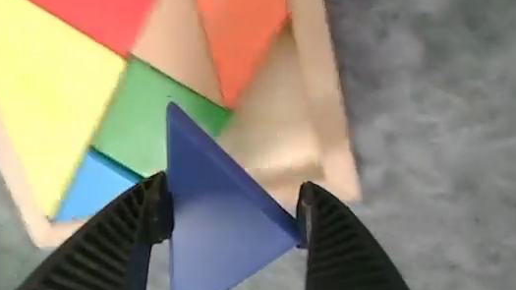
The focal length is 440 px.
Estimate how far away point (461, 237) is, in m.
0.152
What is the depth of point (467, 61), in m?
0.133
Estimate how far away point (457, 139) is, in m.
0.141
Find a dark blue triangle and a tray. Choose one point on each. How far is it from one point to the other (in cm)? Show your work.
Dark blue triangle: at (218, 229), depth: about 12.2 cm
Tray: at (319, 72), depth: about 13.3 cm
Gap across the image: about 5.4 cm
Depth gap = 13.3 - 12.2 = 1.1 cm
Straight-line distance = sqrt(gap across the image^2 + depth gap^2) = sqrt(5.4^2 + 1.1^2) = 5.5 cm
